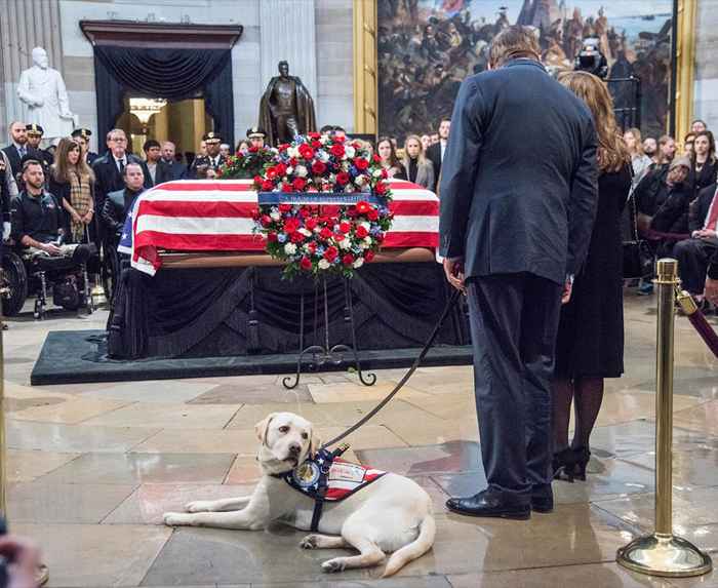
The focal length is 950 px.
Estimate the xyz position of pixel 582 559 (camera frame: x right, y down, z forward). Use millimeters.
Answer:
(827, 985, 3518)

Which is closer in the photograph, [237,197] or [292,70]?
[237,197]

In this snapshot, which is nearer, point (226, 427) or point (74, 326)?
point (226, 427)

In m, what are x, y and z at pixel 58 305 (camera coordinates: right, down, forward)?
(-3.55, 0.13, 11.22)

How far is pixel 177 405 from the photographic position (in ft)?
21.0

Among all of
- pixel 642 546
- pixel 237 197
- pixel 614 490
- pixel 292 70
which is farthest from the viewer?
pixel 292 70

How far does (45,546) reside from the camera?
3684mm

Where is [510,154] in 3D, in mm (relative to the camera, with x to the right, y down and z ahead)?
(613, -565, 3842)

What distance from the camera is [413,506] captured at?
3.56 m

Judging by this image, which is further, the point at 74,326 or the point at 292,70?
the point at 292,70

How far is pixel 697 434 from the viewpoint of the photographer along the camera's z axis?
5.43 m

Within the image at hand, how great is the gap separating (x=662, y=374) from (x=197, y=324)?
5011 millimetres

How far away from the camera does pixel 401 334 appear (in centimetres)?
823

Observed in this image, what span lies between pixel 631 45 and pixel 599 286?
1650 cm

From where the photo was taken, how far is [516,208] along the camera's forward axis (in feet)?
12.6

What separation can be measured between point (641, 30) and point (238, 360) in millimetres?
14811

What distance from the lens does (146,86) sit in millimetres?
17797

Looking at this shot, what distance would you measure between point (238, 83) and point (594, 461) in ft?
48.4

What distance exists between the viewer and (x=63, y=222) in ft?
37.5

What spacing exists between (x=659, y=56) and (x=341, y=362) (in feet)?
47.7

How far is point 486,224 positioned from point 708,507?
1587mm

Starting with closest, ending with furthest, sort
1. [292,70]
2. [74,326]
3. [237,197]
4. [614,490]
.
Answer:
[614,490] < [237,197] < [74,326] < [292,70]

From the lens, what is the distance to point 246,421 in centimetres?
589
